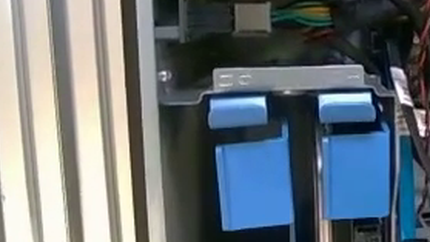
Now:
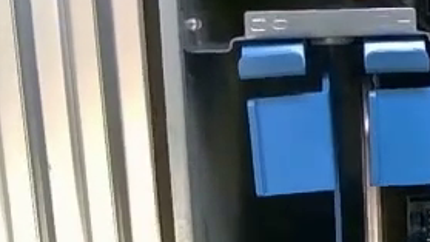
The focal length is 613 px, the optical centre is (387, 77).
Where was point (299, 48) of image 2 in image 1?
[262, 100]
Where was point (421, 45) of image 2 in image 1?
[368, 97]
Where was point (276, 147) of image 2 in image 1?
[240, 187]
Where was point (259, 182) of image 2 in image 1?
[225, 219]
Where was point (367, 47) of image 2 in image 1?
[321, 99]
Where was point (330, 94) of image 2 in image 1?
[288, 139]
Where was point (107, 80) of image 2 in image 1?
[63, 112]
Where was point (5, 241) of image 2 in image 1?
out of view
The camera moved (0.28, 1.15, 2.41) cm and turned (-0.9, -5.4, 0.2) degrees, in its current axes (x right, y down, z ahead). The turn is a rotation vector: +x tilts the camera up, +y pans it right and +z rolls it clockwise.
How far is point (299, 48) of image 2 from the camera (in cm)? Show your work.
In image 1: (262, 100)
Lens distortion: small
With the camera's turn undone = (262, 100) rotated by (0.9, 5.4, -0.2) degrees = (321, 90)
Parallax in y = 90 - 48 = 42 px
Pixels from centre = 90 - 77 = 13 px
Depth = (focal length × move down - pixels from centre × move ahead) / parallax = (613 × 1.15 - 13 × 2.41) / 42 = (704.95 - 31.33) / 42 = 673.62 / 42 = 16.0 cm
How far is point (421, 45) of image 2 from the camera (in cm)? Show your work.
In image 1: (368, 97)
Lens distortion: small
With the camera's turn undone = (368, 97) rotated by (0.9, 5.4, -0.2) degrees = (426, 87)
Parallax in y = 87 - 45 = 42 px
Pixels from centre = 87 - 77 = 10 px
Depth = (focal length × move down - pixels from centre × move ahead) / parallax = (613 × 1.15 - 10 × 2.41) / 42 = (704.95 - 24.1) / 42 = 680.85 / 42 = 16.2 cm
